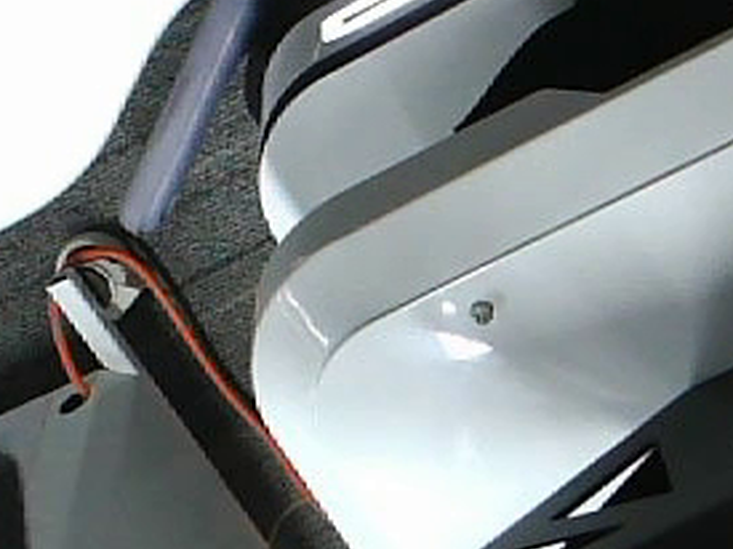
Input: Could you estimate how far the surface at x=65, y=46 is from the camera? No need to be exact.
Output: 26 centimeters
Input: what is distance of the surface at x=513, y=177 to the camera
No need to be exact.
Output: 49 centimeters
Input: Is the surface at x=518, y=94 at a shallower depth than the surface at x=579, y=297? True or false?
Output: False
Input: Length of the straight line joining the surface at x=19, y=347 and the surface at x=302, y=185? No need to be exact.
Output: 71 centimeters
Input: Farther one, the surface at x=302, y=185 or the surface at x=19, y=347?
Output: The surface at x=19, y=347
